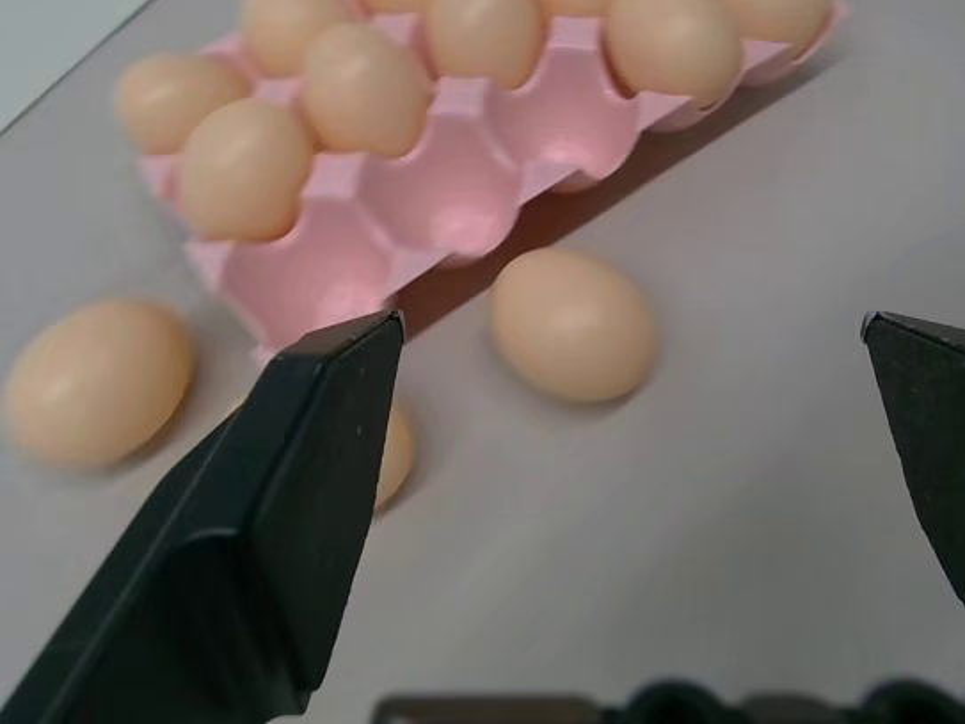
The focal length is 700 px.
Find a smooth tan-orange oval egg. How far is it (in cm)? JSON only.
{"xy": [96, 385], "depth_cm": 17.6}
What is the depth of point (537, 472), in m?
0.187
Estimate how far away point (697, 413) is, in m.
0.193
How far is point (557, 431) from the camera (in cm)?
19.3
